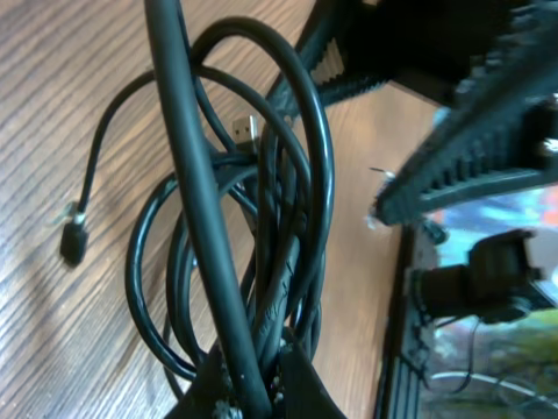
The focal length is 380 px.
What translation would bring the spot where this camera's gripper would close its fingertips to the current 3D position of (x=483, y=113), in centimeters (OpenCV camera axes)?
(6.8, -6.4, 2.4)

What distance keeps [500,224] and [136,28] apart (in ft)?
3.49

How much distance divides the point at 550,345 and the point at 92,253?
70.85 inches

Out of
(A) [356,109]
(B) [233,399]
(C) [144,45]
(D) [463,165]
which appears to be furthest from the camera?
(A) [356,109]

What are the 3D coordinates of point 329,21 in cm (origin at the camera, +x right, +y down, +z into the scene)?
(2.4, -9.0, 18.2)

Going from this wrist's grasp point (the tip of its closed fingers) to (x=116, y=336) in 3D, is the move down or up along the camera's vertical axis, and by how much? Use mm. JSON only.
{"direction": "down", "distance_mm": 50}

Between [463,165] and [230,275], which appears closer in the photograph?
[230,275]

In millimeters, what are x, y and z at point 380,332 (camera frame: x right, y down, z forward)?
(122, 148, 458)

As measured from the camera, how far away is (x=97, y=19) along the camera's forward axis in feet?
1.00

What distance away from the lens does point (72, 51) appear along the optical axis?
0.28 metres

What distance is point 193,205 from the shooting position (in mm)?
58

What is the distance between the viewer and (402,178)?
0.13 meters

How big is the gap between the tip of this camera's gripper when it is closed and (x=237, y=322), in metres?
0.04

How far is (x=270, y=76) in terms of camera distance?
17.87 inches

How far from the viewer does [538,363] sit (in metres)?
1.47

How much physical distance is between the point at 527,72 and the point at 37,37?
303mm

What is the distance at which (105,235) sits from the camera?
259 mm

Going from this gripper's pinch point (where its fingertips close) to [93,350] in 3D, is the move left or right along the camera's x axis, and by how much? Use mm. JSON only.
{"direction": "left", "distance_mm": 112}

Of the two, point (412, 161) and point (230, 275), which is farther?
point (412, 161)

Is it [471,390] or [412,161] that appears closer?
[412,161]

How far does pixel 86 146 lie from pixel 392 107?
1.857 ft

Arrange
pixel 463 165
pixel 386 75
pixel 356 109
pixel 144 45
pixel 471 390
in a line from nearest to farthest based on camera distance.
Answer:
1. pixel 463 165
2. pixel 386 75
3. pixel 144 45
4. pixel 356 109
5. pixel 471 390

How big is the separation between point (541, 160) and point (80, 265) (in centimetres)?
25.3

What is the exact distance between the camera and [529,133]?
0.14 meters

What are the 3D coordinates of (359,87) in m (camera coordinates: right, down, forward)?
(0.045, -0.069, 0.214)

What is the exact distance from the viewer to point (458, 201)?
5.64 inches

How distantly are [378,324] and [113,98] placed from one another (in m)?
0.38
